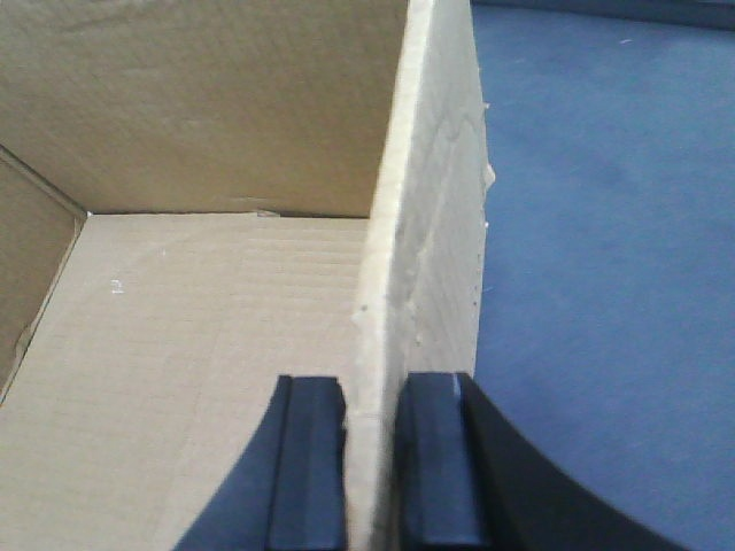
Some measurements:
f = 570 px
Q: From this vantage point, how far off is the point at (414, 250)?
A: It's about 11.1 centimeters away.
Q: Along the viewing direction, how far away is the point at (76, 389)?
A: 34.4 centimeters.
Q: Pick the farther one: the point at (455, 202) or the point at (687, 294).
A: The point at (687, 294) is further away.
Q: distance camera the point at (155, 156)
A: The point at (155, 156) sits about 33.4 centimeters away.
